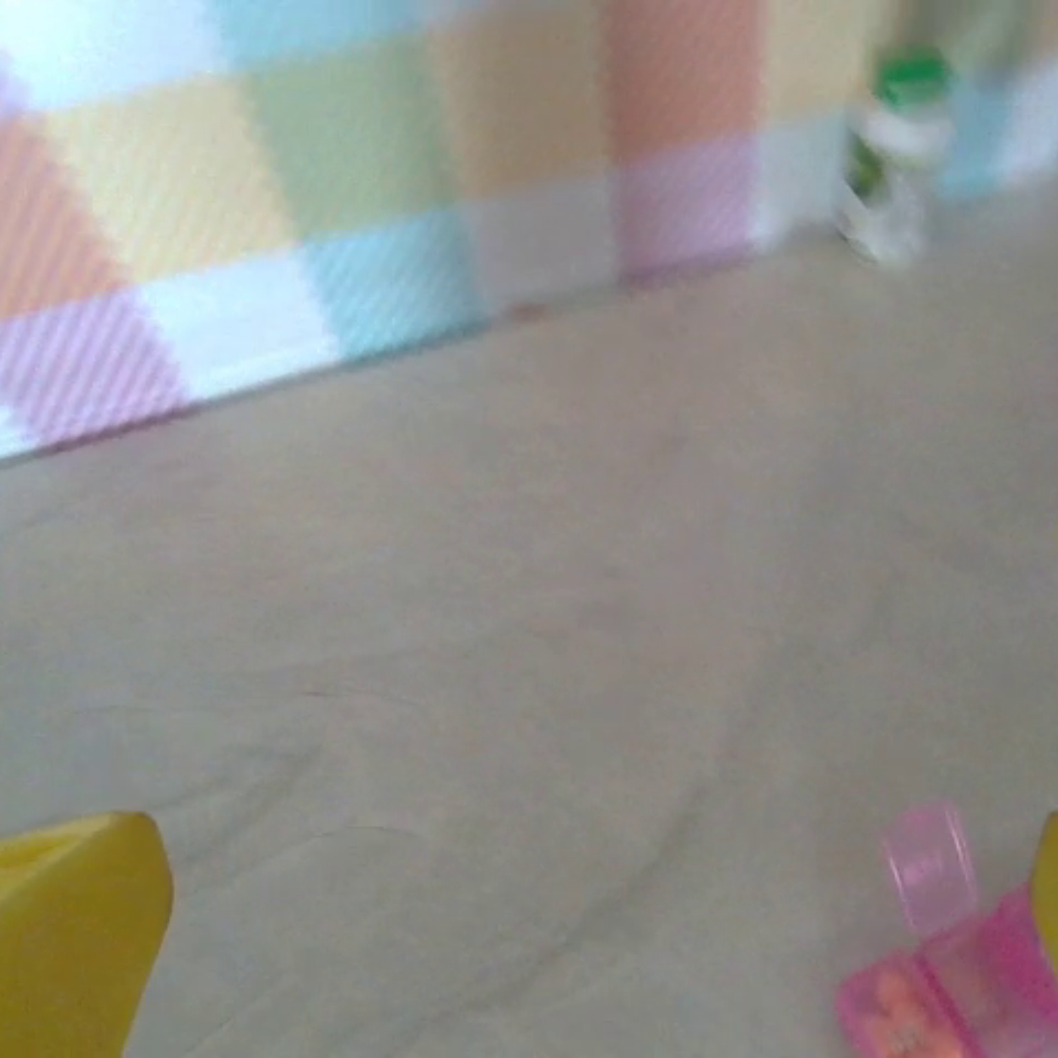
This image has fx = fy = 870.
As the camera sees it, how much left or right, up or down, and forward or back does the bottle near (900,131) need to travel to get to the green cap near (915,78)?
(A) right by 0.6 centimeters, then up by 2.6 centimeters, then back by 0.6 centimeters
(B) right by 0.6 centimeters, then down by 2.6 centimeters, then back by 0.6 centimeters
A
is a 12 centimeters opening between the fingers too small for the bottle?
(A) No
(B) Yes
A
